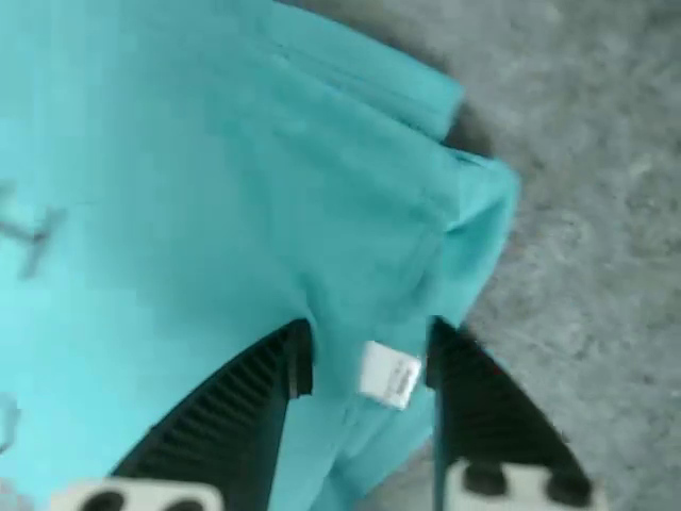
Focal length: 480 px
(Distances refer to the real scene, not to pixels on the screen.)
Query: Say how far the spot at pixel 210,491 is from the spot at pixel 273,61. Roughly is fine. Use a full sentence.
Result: The estimated distance from the spot at pixel 273,61 to the spot at pixel 210,491 is 10 centimetres.
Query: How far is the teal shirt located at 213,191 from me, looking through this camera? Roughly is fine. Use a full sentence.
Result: Along the camera's viewing axis, the teal shirt located at 213,191 is 13 centimetres out.
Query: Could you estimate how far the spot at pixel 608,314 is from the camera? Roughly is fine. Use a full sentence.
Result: Looking through the camera, the spot at pixel 608,314 is about 16 centimetres away.
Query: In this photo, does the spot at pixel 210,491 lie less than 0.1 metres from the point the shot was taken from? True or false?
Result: True
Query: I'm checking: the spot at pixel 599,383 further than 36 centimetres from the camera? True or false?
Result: False
